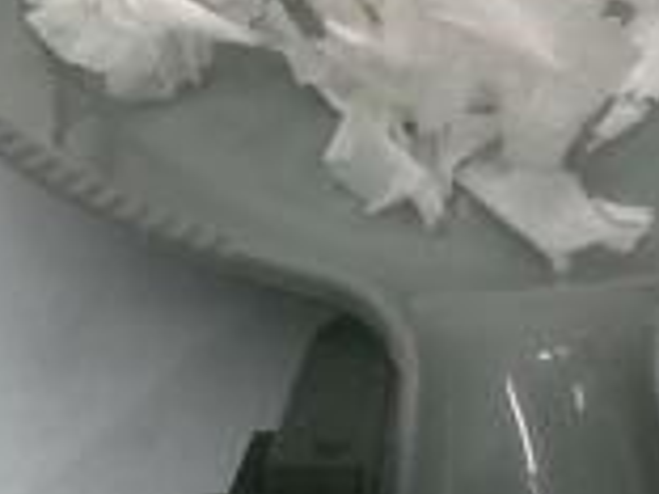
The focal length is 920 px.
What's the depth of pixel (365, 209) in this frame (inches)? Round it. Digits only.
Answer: 5
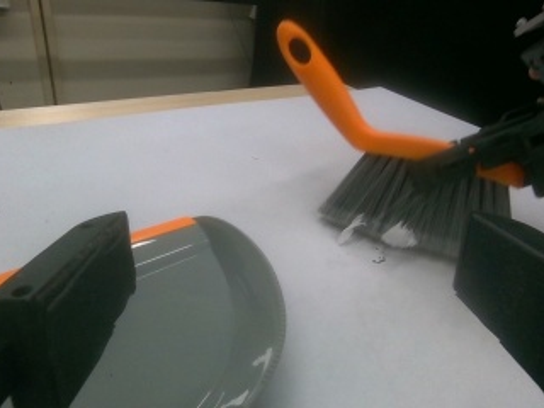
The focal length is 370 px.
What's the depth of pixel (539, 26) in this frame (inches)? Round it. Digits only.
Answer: 9
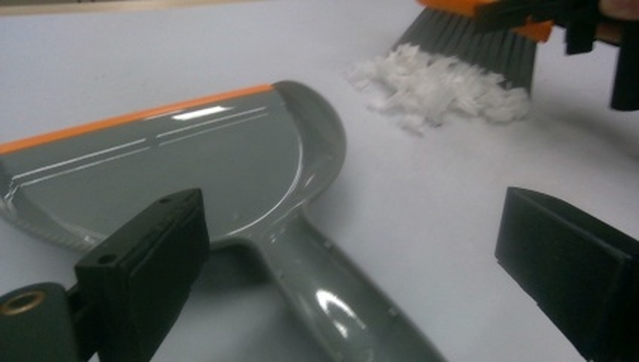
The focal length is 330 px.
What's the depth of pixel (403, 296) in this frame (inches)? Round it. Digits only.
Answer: 6
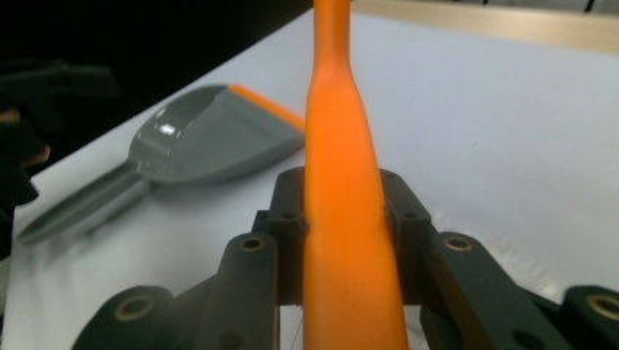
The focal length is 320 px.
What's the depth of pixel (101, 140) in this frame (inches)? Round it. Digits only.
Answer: 17
